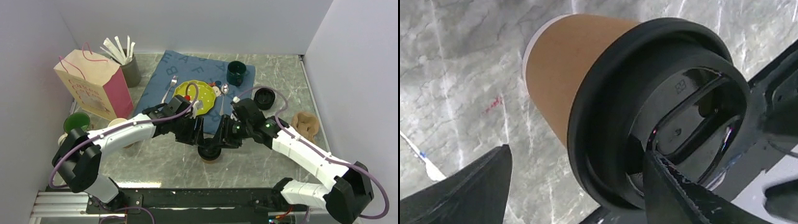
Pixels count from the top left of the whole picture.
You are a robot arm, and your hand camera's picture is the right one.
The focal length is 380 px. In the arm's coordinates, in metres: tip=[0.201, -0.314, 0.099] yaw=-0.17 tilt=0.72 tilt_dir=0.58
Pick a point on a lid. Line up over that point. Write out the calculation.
Lid: pixel (669, 111)
Where the gripper would land: (575, 157)
Error right in the picture ≈ 0.035 m
Error up in the picture ≈ 0.017 m
Picture right, in the arm's axes = (cos(yaw), sin(yaw)) = (cos(-0.17), sin(-0.17)) = (0.986, -0.169)
Picture up, in the arm's axes = (-sin(yaw), cos(yaw)) = (0.169, 0.986)
Move = error right × picture right + error up × picture up = 0.035 × (0.986, -0.169) + 0.017 × (0.169, 0.986) = (0.037, 0.011) m
Target = tip + move = (0.201, -0.314) + (0.037, 0.011) = (0.238, -0.303) m
Length of the move = √(0.037² + 0.011²) = 0.039 m
Lined up before the move (within 0.02 m)? 0.039 ≥ 0.02, so no
